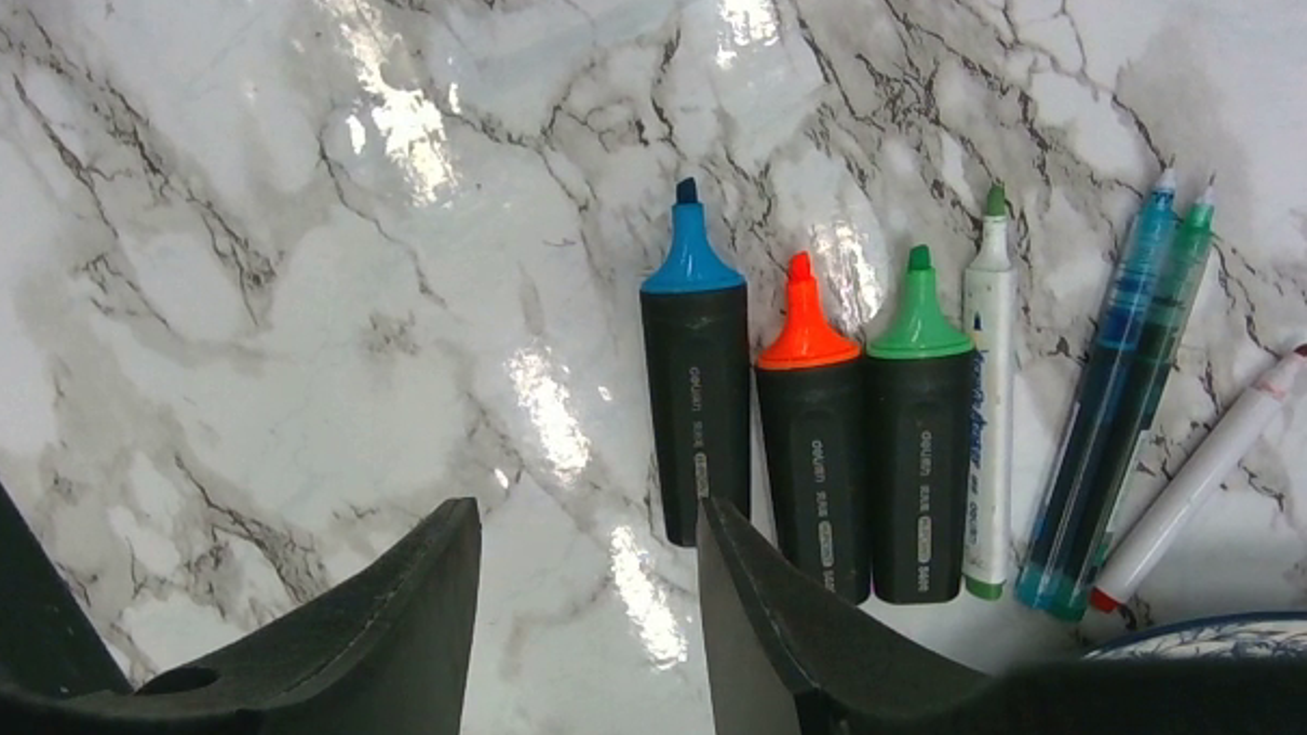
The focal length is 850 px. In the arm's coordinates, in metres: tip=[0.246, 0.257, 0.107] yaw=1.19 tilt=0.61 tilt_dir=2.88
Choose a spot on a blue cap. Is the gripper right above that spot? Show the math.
Blue cap: at (690, 271)
Where the gripper would land: (626, 390)
Offset right in the picture: about 0.017 m
Offset up in the picture: about 0.035 m
Picture right, in the arm's axes = (cos(yaw), sin(yaw)) = (cos(1.19), sin(1.19)) = (0.372, 0.928)
Picture up, in the arm's axes = (-sin(yaw), cos(yaw)) = (-0.928, 0.372)
Move = offset right * picture right + offset up * picture up = 0.017 * (0.372, 0.928) + 0.035 * (-0.928, 0.372) = (-0.026, 0.029) m
Goal = tip + move = (0.246, 0.257) + (-0.026, 0.029) = (0.220, 0.286) m
Distance to move = sqrt((-0.026)^2 + 0.029^2) = 0.039 m
Lined up (within 0.02 m)? 0.039 >= 0.02, so no
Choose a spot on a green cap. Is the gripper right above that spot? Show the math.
Green cap: at (921, 331)
Where the gripper would land: (626, 390)
Offset right in the picture: about 0.075 m
Offset up in the picture: about 0.020 m
Picture right, in the arm's axes = (cos(yaw), sin(yaw)) = (cos(1.19), sin(1.19)) = (0.372, 0.928)
Picture up, in the arm's axes = (-sin(yaw), cos(yaw)) = (-0.928, 0.372)
Move = offset right * picture right + offset up * picture up = 0.075 * (0.372, 0.928) + 0.020 * (-0.928, 0.372) = (0.009, 0.077) m
Goal = tip + move = (0.246, 0.257) + (0.009, 0.077) = (0.255, 0.334) m
Distance to move = sqrt(0.009^2 + 0.077^2) = 0.078 m
Lined up (within 0.02 m)? 0.078 >= 0.02, so no
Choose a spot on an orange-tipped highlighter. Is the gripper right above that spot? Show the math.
Orange-tipped highlighter: at (811, 375)
Where the gripper would land: (626, 390)
Offset right in the picture: about 0.048 m
Offset up in the picture: about 0.009 m
Picture right, in the arm's axes = (cos(yaw), sin(yaw)) = (cos(1.19), sin(1.19)) = (0.372, 0.928)
Picture up, in the arm's axes = (-sin(yaw), cos(yaw)) = (-0.928, 0.372)
Move = offset right * picture right + offset up * picture up = 0.048 * (0.372, 0.928) + 0.009 * (-0.928, 0.372) = (0.010, 0.048) m
Goal = tip + move = (0.246, 0.257) + (0.010, 0.048) = (0.256, 0.305) m
Distance to move = sqrt(0.010^2 + 0.048^2) = 0.049 m
Lined up (within 0.02 m)? 0.049 >= 0.02, so no
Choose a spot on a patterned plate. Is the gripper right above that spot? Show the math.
Patterned plate: at (1275, 634)
Where the gripper would land: (626, 390)
Offset right in the picture: about 0.171 m
Offset up in the picture: about -0.058 m
Picture right, in the arm's axes = (cos(yaw), sin(yaw)) = (cos(1.19), sin(1.19)) = (0.372, 0.928)
Picture up, in the arm's axes = (-sin(yaw), cos(yaw)) = (-0.928, 0.372)
Move = offset right * picture right + offset up * picture up = 0.171 * (0.372, 0.928) + (-0.058) * (-0.928, 0.372) = (0.117, 0.137) m
Goal = tip + move = (0.246, 0.257) + (0.117, 0.137) = (0.363, 0.394) m
Distance to move = sqrt(0.117^2 + 0.137^2) = 0.180 m
Lined up (within 0.02 m)? 0.180 >= 0.02, so no
